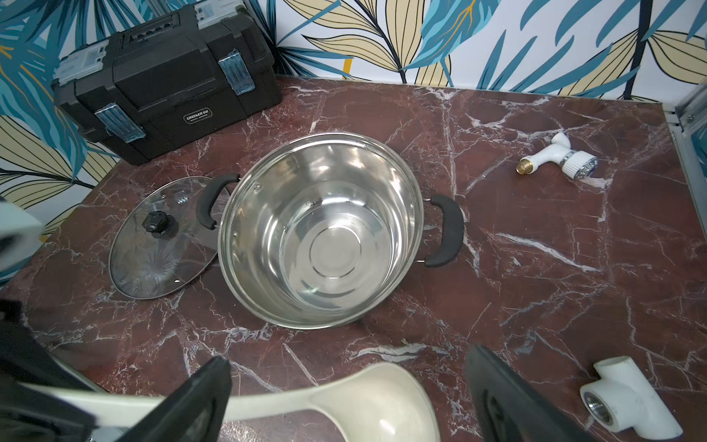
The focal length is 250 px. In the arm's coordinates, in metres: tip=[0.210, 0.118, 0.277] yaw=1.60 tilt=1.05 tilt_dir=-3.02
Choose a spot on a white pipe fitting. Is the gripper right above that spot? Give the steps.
White pipe fitting: pixel (622, 401)
Going straight down, the gripper lands at: (369, 374)
Offset right in the image ~ 0.243 m
Offset up in the image ~ -0.014 m
Image right, in the arm's axes = (cos(yaw), sin(yaw)) = (cos(1.60), sin(1.60)) = (-0.029, 1.000)
Image up, in the arm's axes = (-sin(yaw), cos(yaw)) = (-1.000, -0.029)
Move = offset right * image right + offset up * image up = 0.243 * (-0.029, 1.000) + (-0.014) * (-1.000, -0.029) = (0.007, 0.243) m
Target = tip + move = (0.210, 0.118) + (0.007, 0.243) = (0.217, 0.361) m
Distance to move = sqrt(0.007**2 + 0.243**2) = 0.243 m
Lined up (within 0.02 m)? 0.243 >= 0.02, so no
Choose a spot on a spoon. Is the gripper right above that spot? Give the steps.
Spoon: pixel (376, 404)
Going straight down, the gripper lands at: (369, 374)
Offset right in the image ~ 0.004 m
Offset up in the image ~ -0.017 m
Image right, in the arm's axes = (cos(yaw), sin(yaw)) = (cos(1.60), sin(1.60)) = (-0.029, 1.000)
Image up, in the arm's axes = (-sin(yaw), cos(yaw)) = (-1.000, -0.029)
Move = offset right * image right + offset up * image up = 0.004 * (-0.029, 1.000) + (-0.017) * (-1.000, -0.029) = (0.017, 0.004) m
Target = tip + move = (0.210, 0.118) + (0.017, 0.004) = (0.227, 0.122) m
Distance to move = sqrt(0.017**2 + 0.004**2) = 0.017 m
Lined up (within 0.02 m)? 0.017 < 0.02, so yes
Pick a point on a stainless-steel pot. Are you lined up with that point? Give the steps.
Stainless-steel pot: pixel (320, 234)
Going straight down, the gripper lands at: (369, 374)
Offset right in the image ~ -0.088 m
Offset up in the image ~ 0.203 m
Image right, in the arm's axes = (cos(yaw), sin(yaw)) = (cos(1.60), sin(1.60)) = (-0.029, 1.000)
Image up, in the arm's axes = (-sin(yaw), cos(yaw)) = (-1.000, -0.029)
Move = offset right * image right + offset up * image up = -0.088 * (-0.029, 1.000) + 0.203 * (-1.000, -0.029) = (-0.200, -0.094) m
Target = tip + move = (0.210, 0.118) + (-0.200, -0.094) = (0.010, 0.024) m
Distance to move = sqrt((-0.200)**2 + (-0.094)**2) = 0.221 m
Lined up (within 0.02 m)? 0.221 >= 0.02, so no
